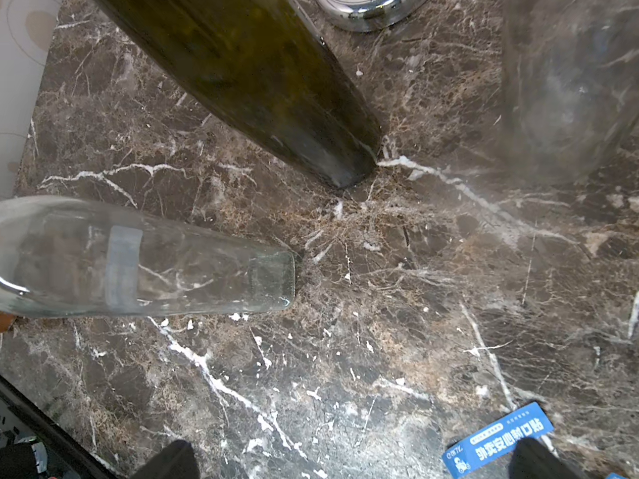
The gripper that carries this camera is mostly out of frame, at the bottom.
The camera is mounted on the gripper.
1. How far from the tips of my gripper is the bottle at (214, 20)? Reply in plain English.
The separation between the fingertips and the bottle at (214, 20) measures 6.5 inches.
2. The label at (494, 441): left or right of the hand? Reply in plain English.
Relative to the end effector, the label at (494, 441) falls on the right.
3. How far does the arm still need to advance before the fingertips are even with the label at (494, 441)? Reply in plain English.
To be level with the label at (494, 441), the gripper must still advance 4.1 inches.
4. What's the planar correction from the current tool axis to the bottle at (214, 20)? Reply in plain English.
In the end effector's frame, pointing the fingers straight at the bottle at (214, 20) calls for a shift of 2.4 inches to the left and 4.3 inches up.
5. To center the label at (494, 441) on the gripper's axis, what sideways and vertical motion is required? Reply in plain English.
The sideways and vertical offset from the gripper's axis to the label at (494, 441) is 4.0 inches to the right and 5.0 inches down.
